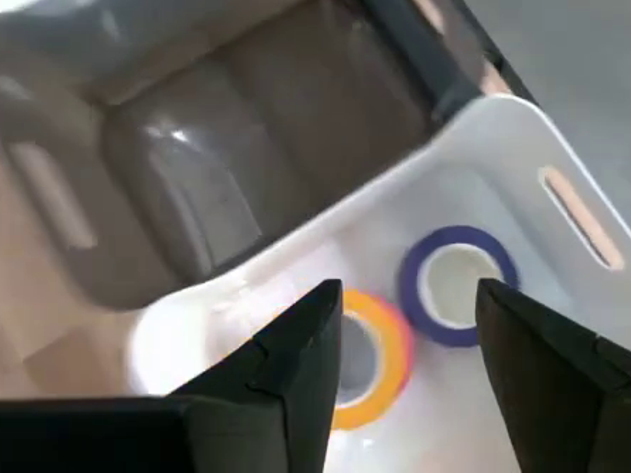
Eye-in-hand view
If the yellow tape roll at (372, 351) moves right, does it get farther from the gripper? (yes/no) -> no
Right or left? Which way must the blue tape roll at (454, 282) be moved for it to appear horizontally centred in the photo? -> left
Say the robot moves its gripper 3 cm forward in the direction it's pointing. Would the fingertips end up past where they'd be level with the yellow tape roll at (372, 351)? (yes/no) -> no
